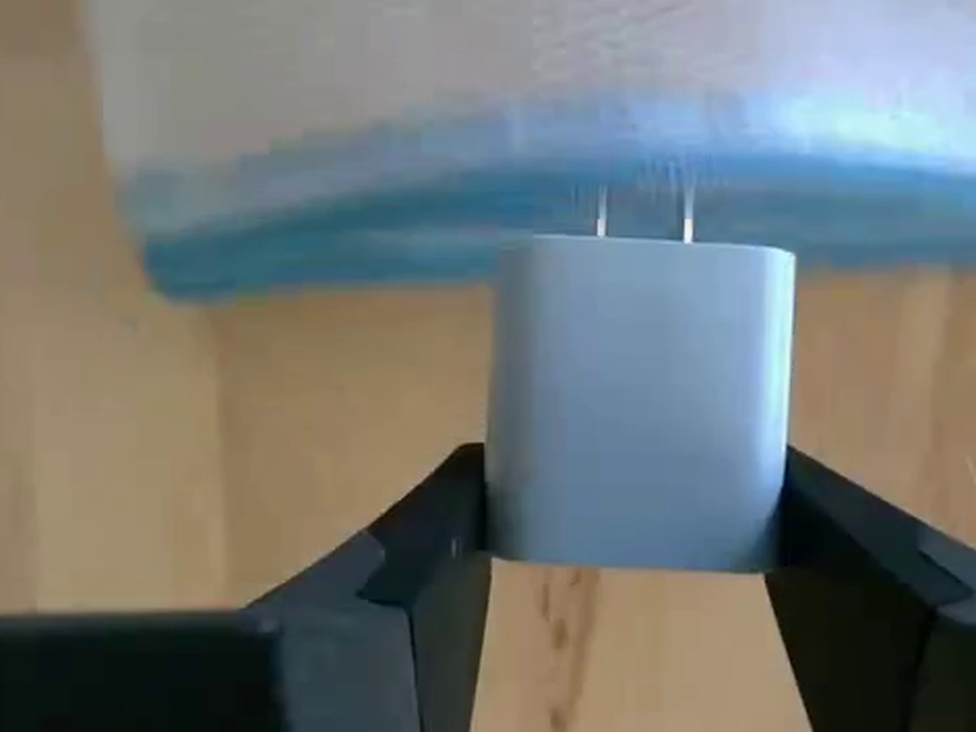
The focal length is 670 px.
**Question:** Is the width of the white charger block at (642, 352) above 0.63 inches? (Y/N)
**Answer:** Y.

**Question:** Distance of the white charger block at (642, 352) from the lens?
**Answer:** Roughly 7.9 centimeters from the viewpoint.

